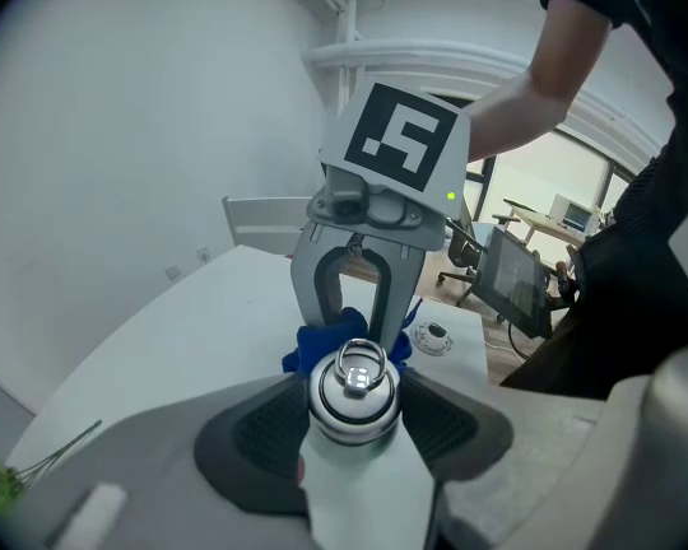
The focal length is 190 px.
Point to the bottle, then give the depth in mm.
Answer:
[353, 387], 82 mm

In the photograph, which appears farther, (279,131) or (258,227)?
(279,131)

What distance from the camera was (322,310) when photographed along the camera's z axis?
154mm

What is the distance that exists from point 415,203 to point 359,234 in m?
0.048

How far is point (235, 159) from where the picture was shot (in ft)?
3.809

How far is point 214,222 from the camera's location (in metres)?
1.200

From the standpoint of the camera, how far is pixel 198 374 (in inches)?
8.72

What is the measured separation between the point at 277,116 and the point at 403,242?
1.860 m

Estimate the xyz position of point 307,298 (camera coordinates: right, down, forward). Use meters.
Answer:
(-0.029, 0.019, 0.151)

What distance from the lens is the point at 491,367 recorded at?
102.9cm

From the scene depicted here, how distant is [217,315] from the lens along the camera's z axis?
31.4 cm

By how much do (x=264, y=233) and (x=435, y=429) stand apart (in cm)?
75.0

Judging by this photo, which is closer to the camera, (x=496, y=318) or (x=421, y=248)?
(x=421, y=248)

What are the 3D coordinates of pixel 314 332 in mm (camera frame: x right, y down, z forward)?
(-22, 43, 138)

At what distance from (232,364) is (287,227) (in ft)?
1.800

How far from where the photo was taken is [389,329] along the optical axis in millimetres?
152

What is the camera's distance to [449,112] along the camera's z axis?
8.5 cm

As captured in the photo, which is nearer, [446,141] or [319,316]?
[446,141]
